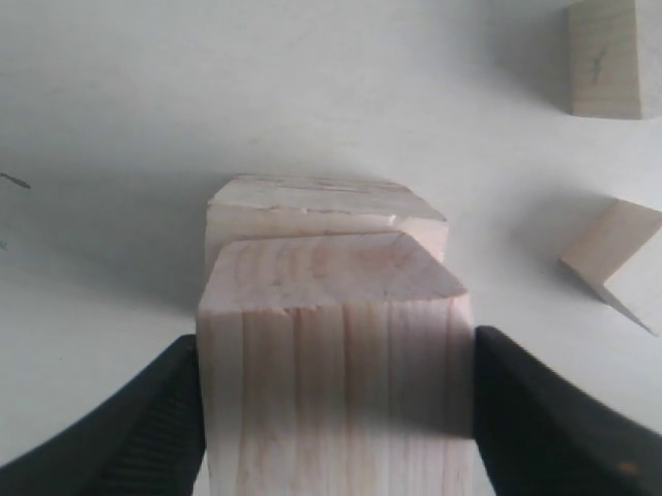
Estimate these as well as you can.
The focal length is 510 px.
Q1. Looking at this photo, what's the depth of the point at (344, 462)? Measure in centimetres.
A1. around 11.1 centimeters

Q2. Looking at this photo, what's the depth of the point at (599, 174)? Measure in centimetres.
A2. around 24.6 centimeters

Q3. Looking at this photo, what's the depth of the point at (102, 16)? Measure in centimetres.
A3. around 22.0 centimeters

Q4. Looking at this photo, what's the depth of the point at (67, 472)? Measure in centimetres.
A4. around 6.8 centimeters

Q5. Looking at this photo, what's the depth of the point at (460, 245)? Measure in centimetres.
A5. around 25.1 centimeters

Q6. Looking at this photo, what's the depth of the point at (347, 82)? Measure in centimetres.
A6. around 23.0 centimeters

